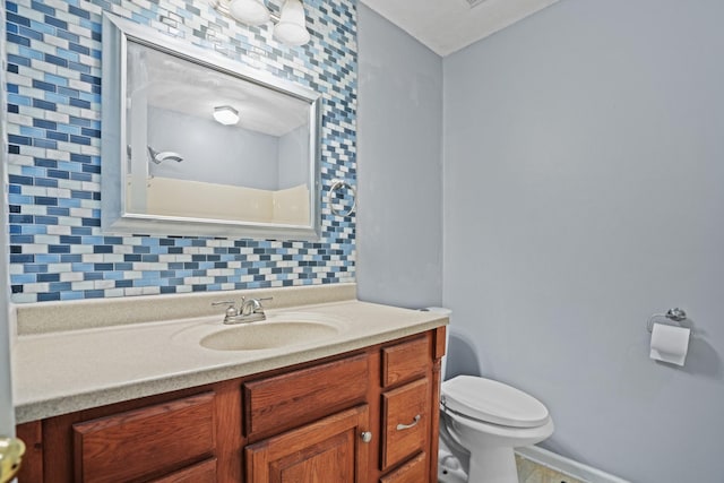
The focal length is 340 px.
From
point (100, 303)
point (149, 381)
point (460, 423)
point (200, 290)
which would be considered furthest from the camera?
point (460, 423)

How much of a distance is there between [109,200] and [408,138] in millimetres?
1454

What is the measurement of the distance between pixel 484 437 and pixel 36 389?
140cm

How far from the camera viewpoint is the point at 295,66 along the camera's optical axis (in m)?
1.44

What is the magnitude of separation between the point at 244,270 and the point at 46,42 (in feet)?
2.77

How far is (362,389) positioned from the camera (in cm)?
97

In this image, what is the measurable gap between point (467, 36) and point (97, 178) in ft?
6.46

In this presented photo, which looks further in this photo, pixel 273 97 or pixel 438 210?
pixel 438 210

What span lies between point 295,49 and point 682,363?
1986 mm

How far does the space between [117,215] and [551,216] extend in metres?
1.81

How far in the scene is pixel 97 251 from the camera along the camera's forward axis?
988 mm

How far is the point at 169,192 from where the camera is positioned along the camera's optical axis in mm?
1117

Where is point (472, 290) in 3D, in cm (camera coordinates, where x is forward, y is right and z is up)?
(202, 65, -29)

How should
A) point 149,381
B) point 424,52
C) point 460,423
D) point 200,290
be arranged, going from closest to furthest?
point 149,381 < point 200,290 < point 460,423 < point 424,52

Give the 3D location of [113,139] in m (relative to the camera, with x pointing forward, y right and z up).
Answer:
(1.01, -0.73, 0.30)

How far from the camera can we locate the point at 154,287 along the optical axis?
108 centimetres

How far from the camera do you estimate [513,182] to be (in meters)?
1.85

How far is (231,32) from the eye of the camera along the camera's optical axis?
4.10 ft

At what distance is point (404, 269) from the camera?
191 cm

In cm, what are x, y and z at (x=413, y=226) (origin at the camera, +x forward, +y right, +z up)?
(197, 30, 8)

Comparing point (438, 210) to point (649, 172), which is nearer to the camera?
point (649, 172)

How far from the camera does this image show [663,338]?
1.33 m

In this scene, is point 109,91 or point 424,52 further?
point 424,52
